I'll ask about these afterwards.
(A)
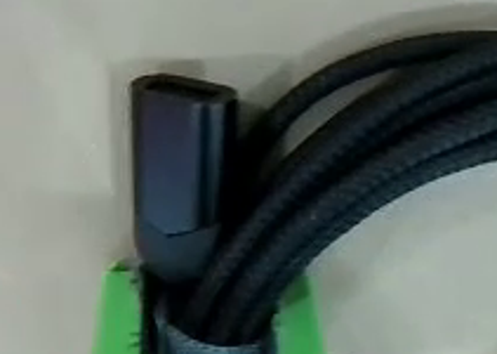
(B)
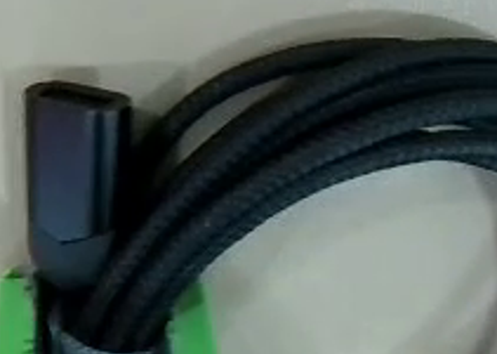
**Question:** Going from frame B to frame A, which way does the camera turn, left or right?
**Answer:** Left.

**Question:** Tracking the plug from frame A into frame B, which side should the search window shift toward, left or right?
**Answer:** Left.

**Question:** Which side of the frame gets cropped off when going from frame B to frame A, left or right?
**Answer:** Right.

